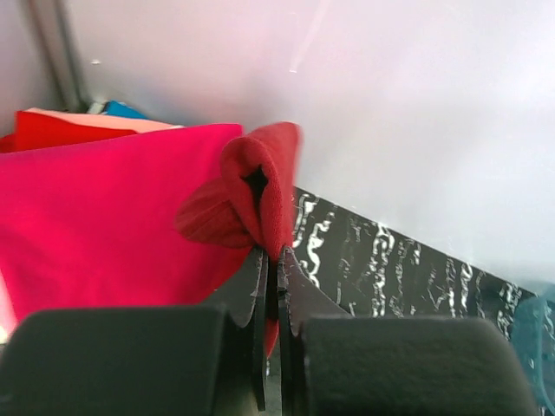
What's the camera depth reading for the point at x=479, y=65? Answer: The camera is 0.269m from the point at x=479, y=65.
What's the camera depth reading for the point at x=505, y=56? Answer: The camera is 0.256m from the point at x=505, y=56.
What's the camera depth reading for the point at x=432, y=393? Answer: The camera is 0.029m from the point at x=432, y=393.
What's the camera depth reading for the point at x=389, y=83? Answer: The camera is 0.311m from the point at x=389, y=83.
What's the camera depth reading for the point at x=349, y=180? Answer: The camera is 0.504m from the point at x=349, y=180.
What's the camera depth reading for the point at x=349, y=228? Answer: The camera is 0.593m from the point at x=349, y=228.
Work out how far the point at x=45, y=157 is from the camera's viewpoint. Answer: Depth: 0.273m.
